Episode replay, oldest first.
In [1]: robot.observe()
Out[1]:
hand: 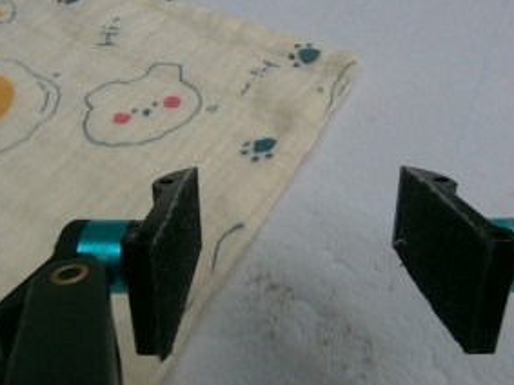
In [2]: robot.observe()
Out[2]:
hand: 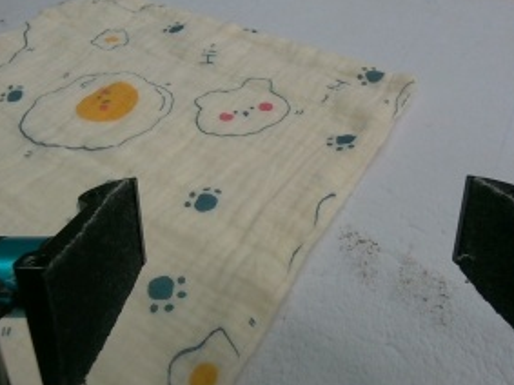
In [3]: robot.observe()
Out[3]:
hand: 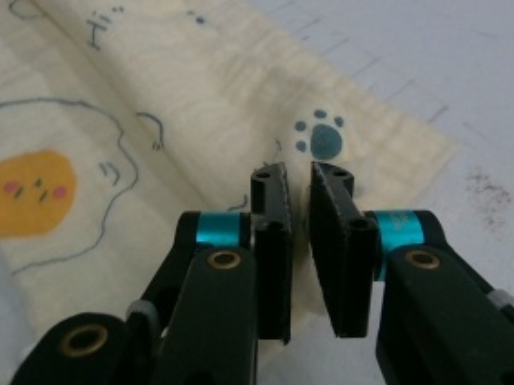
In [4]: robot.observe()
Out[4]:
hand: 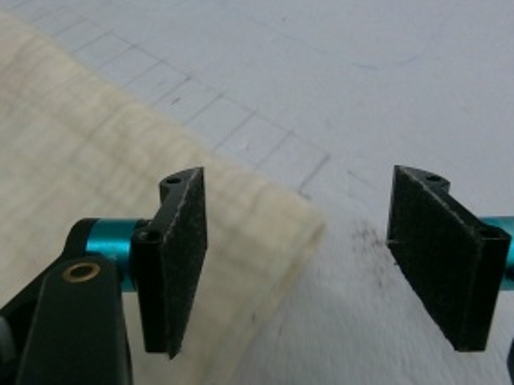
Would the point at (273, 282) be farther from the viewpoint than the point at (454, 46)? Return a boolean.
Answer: false
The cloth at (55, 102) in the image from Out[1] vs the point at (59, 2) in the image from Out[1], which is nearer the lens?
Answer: I'd say the cloth at (55, 102) in the image from Out[1].
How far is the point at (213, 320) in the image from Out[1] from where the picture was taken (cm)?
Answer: The camera is 13.1 cm from the point at (213, 320) in the image from Out[1].
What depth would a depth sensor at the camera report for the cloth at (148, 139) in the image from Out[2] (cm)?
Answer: Looks like 21.6 cm.
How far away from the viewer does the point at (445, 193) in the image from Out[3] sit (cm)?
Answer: Estimated at 14.9 cm.
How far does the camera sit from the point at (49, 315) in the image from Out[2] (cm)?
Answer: I'd say 6.4 cm.
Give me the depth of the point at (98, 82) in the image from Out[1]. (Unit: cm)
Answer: I'd estimate 19.7 cm.
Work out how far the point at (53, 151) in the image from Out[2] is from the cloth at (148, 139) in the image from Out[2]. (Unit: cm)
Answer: Around 5.1 cm, point to point.
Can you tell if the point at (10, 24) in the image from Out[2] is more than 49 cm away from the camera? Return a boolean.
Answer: false
